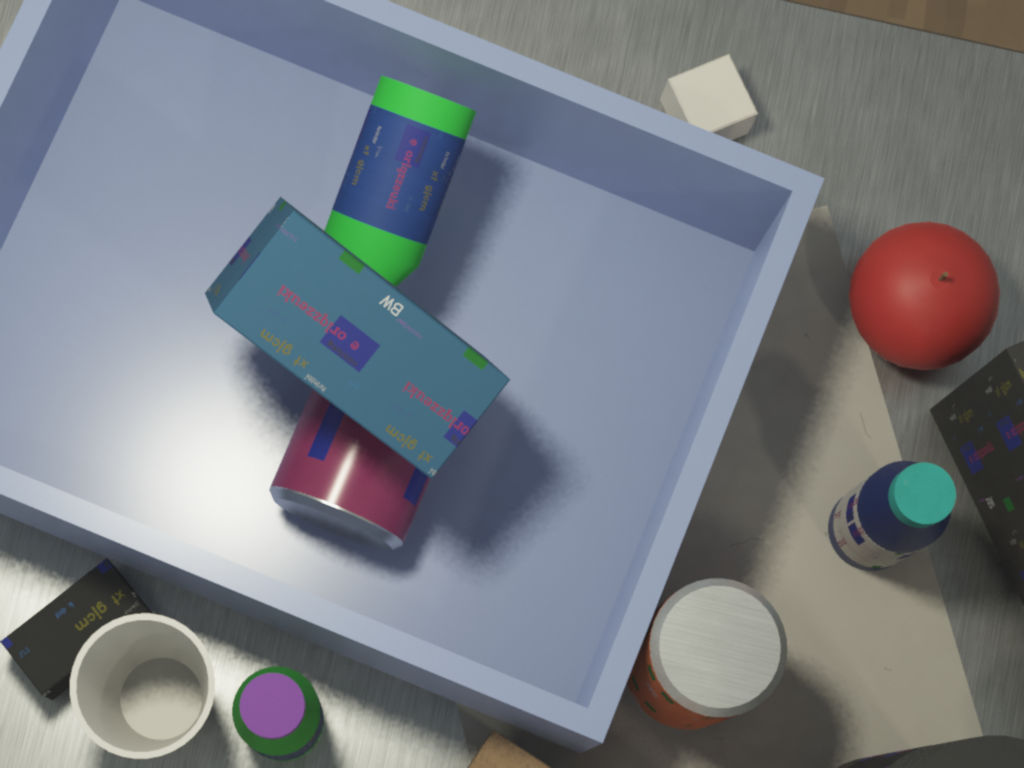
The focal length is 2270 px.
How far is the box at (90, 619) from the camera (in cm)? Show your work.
Physical size: about 6.7 cm
Edge pixels: (24, 672), (131, 588)
Size in the image = sqrt((131 - 24)^2 + (672 - 588)^2) = 136 px
Distance from the camera = focal length * physical size / size in the image = 2270 * 6.7 / 136 = 111.8 cm
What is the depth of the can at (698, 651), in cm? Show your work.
Physical size: about 6.6 cm
Edge pixels: (646, 631), (777, 683)
Size in the image = sqrt((777 - 646)^2 + (683 - 631)^2) = 141 px
Distance from the camera = focal length * physical size / size in the image = 2270 * 6.6 / 141 = 106.3 cm
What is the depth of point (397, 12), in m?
1.13
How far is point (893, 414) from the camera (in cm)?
122.8
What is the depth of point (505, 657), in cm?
118.7
